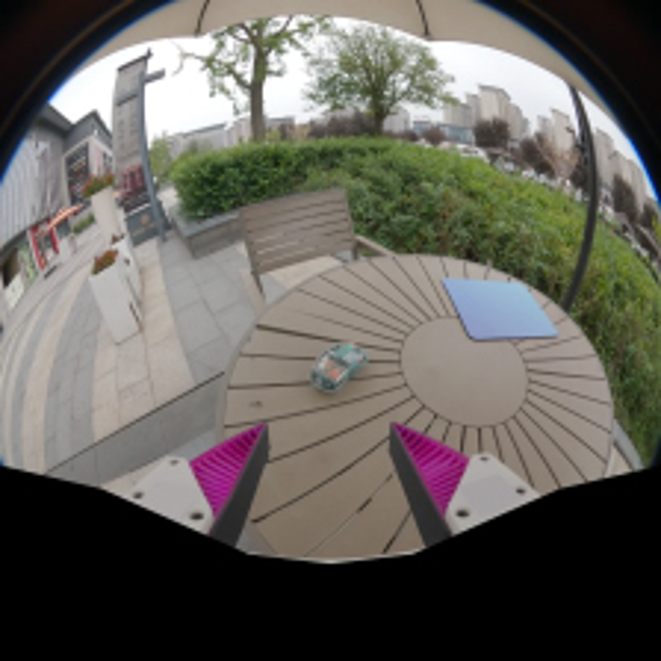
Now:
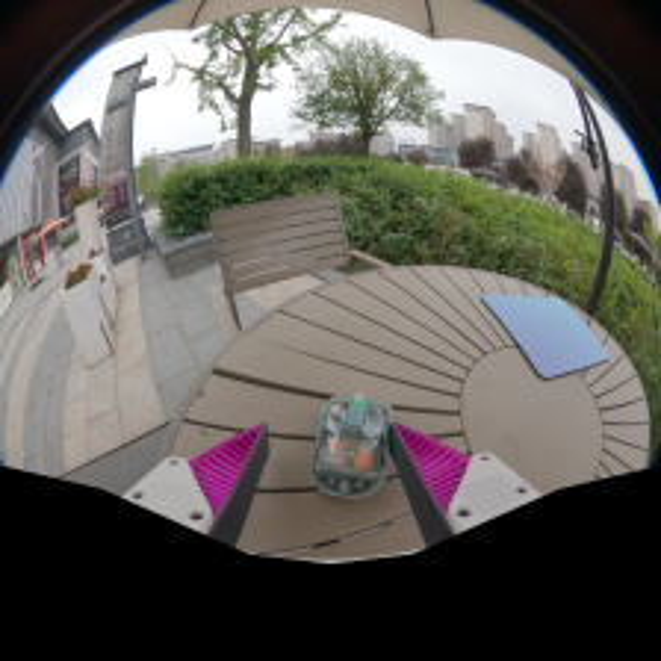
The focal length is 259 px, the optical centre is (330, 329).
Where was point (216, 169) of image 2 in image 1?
[233, 155]
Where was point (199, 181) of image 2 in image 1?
[216, 167]
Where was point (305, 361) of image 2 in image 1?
[312, 320]
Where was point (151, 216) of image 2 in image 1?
[168, 198]
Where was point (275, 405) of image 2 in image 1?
[294, 344]
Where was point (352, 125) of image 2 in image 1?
[365, 106]
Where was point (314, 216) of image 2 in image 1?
[324, 209]
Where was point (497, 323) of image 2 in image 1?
[448, 299]
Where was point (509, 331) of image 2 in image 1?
[454, 306]
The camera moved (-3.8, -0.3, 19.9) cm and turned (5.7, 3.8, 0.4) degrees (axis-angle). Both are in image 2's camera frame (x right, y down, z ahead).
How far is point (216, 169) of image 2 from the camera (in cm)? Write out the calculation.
Match in image 1: (233, 155)
Lens distortion: too large to triangulate
Depth ≈ 236.9 cm
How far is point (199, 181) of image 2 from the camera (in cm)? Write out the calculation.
Match in image 1: (216, 167)
Lens distortion: too large to triangulate
Depth ≈ 229.4 cm
